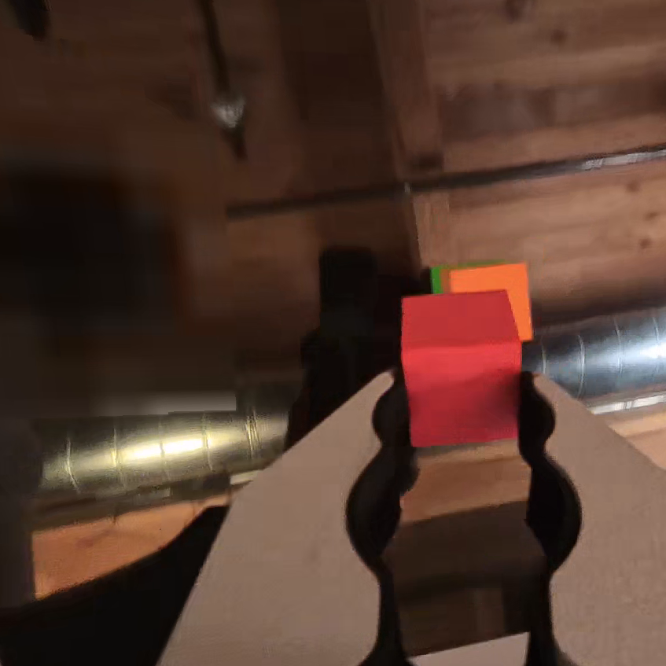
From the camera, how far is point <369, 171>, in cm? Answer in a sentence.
The distance between the lens and point <369, 171> is 25.4 cm.
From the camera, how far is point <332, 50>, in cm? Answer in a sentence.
Relative to the camera, point <332, 50> sits at a depth of 25.2 cm.
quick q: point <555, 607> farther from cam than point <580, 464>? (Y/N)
N
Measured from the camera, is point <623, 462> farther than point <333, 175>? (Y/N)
N
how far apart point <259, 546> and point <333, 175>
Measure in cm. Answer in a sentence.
Point <333, 175> lies at a distance from point <259, 546> of about 18.9 cm.
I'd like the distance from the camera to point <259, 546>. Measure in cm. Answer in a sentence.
By my estimate, point <259, 546> is 8.7 cm from the camera.
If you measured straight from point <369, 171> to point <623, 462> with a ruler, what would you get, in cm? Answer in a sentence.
In the real scene, point <369, 171> and point <623, 462> are separated by 18.2 cm, point to point.
